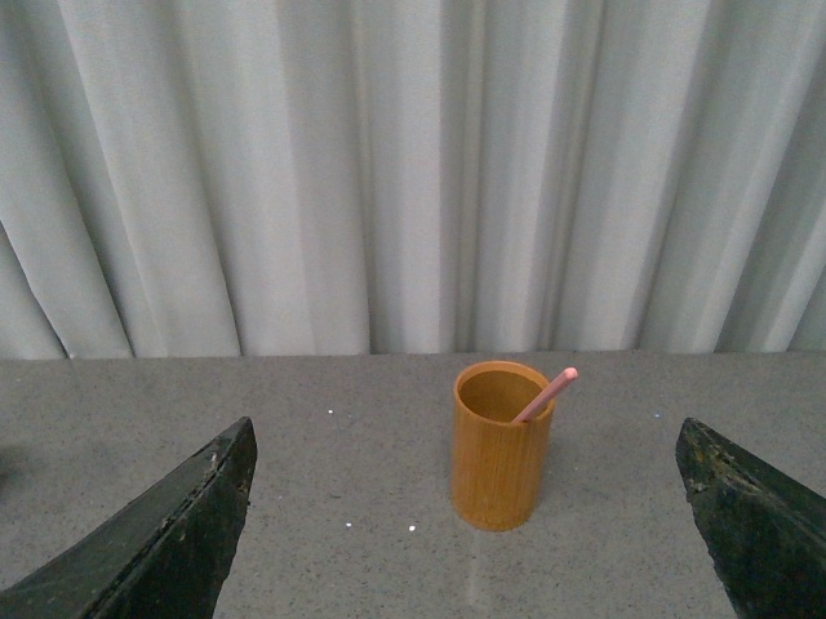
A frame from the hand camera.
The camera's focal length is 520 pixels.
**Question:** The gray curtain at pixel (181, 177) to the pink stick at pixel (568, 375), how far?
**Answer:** I get 45.5 centimetres.

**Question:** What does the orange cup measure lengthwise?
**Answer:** Maybe 14.7 centimetres.

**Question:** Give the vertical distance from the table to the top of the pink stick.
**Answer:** Its top is 19.8 centimetres up.

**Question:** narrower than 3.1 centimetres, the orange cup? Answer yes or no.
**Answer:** no

